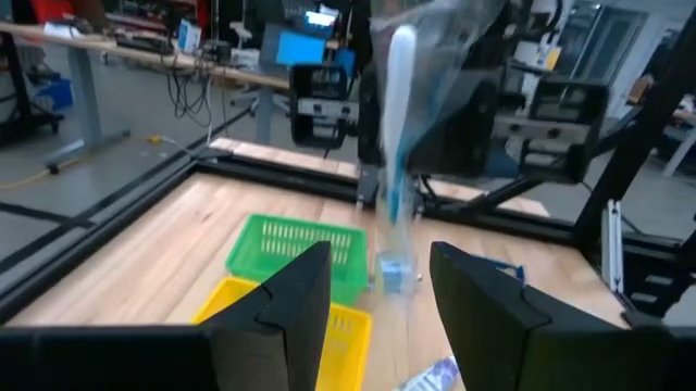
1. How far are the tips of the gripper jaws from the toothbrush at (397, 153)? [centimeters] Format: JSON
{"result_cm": 5.6}
